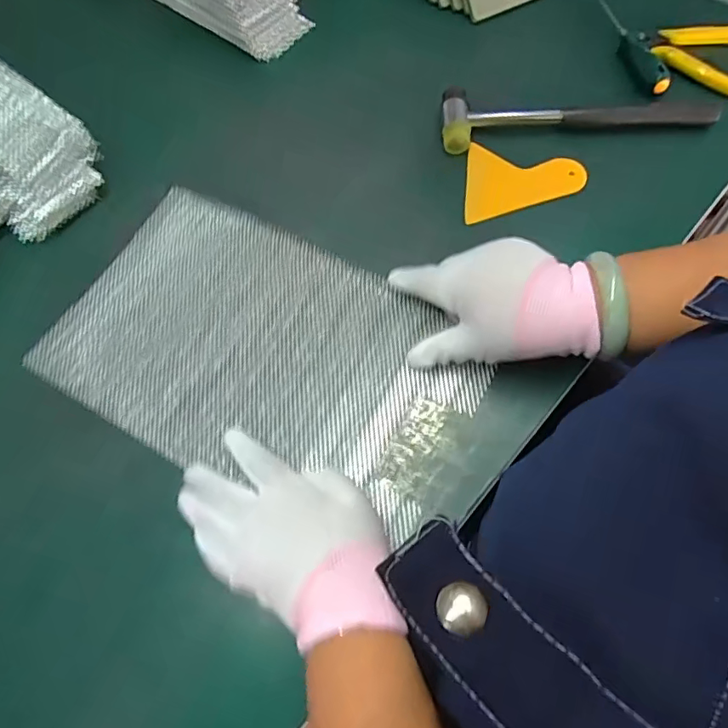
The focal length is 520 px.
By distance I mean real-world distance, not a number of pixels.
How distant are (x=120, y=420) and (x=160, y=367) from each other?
0.050 meters

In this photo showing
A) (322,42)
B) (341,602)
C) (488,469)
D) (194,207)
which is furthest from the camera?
(322,42)

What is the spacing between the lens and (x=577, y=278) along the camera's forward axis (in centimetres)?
34.2

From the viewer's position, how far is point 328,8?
553 mm

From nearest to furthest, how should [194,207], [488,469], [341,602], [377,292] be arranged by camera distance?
1. [341,602]
2. [488,469]
3. [377,292]
4. [194,207]

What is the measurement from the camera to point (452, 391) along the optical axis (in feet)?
1.294

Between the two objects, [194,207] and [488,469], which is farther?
[194,207]

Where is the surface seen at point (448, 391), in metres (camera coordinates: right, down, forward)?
(0.064, 0.021, 0.395)

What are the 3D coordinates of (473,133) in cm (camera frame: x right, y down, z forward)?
(9.9, -20.8, 47.0)

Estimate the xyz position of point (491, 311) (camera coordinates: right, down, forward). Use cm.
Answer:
(8.7, -3.6, 35.6)

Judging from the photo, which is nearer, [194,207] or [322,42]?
[194,207]

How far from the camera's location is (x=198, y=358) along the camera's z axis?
41.6 centimetres

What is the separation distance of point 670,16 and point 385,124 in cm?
33.9

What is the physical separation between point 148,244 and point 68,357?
0.118 meters

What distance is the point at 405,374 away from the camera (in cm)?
40.2

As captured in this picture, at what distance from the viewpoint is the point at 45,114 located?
1.454ft

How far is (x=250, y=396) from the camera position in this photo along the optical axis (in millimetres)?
403

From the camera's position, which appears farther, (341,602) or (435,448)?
(435,448)

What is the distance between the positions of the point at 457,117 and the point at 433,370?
0.752ft

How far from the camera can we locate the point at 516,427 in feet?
1.238

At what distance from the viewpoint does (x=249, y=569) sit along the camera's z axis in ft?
1.076

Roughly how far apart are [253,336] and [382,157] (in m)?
0.217

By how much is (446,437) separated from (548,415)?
0.075 m
